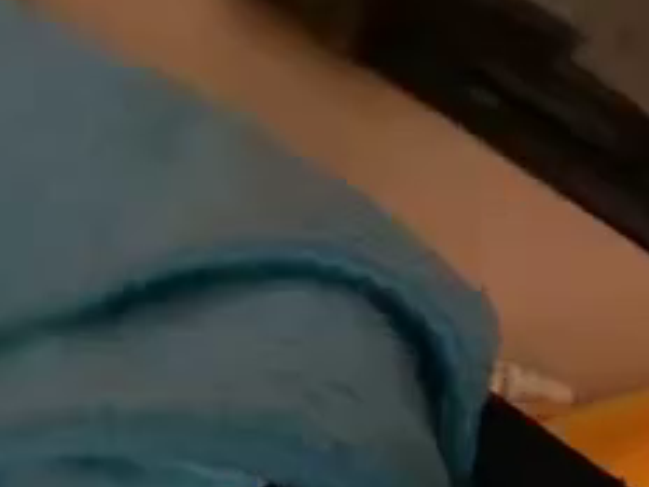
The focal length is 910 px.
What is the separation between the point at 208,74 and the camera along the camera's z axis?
0.719 feet

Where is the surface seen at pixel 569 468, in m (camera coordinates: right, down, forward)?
(0.021, 0.019, 0.077)

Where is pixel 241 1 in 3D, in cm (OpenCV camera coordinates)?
(-2.0, -5.8, 22.1)

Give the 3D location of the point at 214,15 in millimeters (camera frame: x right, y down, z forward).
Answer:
(-27, -55, 221)

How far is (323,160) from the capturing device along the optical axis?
0.214m

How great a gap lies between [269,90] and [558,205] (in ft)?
0.239

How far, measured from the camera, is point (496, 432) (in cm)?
8.5

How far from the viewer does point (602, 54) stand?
1.040 metres

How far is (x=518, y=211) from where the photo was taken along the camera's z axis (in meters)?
0.209

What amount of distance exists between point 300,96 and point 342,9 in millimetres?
38

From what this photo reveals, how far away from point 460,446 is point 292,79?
144mm

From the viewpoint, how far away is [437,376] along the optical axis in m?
0.094

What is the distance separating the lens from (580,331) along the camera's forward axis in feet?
0.666

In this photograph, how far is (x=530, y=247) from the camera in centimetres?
20.7

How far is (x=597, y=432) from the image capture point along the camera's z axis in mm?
177
